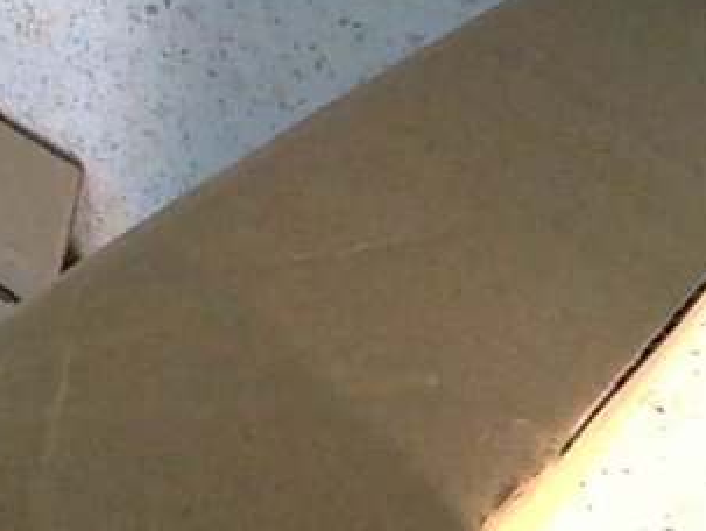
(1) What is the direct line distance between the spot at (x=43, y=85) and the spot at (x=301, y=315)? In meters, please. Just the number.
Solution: 0.251
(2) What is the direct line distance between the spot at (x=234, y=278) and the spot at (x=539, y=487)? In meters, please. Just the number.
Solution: 0.040
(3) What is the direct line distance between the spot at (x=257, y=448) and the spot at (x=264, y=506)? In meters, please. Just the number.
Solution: 0.006
